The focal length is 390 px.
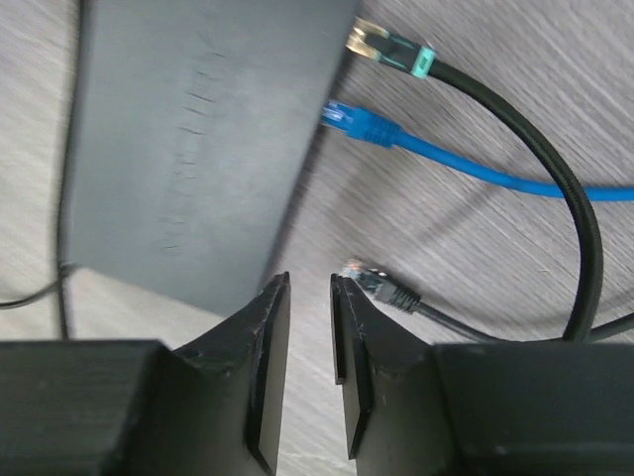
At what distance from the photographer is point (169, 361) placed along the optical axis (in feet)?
0.132

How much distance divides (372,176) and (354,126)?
0.031 metres

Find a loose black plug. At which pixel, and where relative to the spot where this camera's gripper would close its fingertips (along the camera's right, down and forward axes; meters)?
[378, 285], offset (0.035, 0.007, 0.059)

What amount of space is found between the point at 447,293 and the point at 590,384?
186 mm

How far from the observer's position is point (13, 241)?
9.25 inches

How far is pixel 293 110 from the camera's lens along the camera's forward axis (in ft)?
0.595

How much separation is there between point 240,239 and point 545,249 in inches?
6.07

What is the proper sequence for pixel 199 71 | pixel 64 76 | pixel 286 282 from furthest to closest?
pixel 64 76
pixel 199 71
pixel 286 282

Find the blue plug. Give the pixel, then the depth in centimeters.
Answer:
(352, 121), 17.5 centimeters

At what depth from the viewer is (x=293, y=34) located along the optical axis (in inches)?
6.89

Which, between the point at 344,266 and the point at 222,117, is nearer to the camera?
the point at 222,117

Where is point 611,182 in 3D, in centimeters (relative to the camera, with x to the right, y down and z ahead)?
(13.9, -2.6, 18.2)

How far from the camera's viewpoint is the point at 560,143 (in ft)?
0.589

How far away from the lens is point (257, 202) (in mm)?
192

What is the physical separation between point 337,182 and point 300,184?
19 mm

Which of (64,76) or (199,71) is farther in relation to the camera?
(64,76)

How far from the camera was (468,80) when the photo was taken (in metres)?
0.170

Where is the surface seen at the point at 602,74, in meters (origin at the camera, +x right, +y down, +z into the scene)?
(0.125, -0.072, 0.169)

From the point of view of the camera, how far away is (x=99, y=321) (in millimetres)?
247
